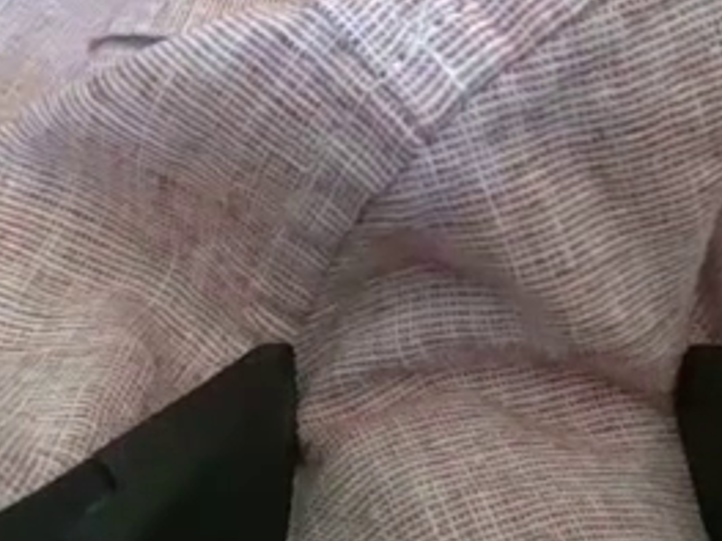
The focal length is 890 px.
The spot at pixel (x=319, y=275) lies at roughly 103 mm from the camera.
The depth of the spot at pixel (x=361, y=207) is 93 mm.
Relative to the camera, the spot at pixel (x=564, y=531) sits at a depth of 88 mm.
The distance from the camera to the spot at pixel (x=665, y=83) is 87 mm.
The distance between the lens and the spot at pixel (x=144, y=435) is 79 mm.
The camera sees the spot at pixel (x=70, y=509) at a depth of 67 mm.
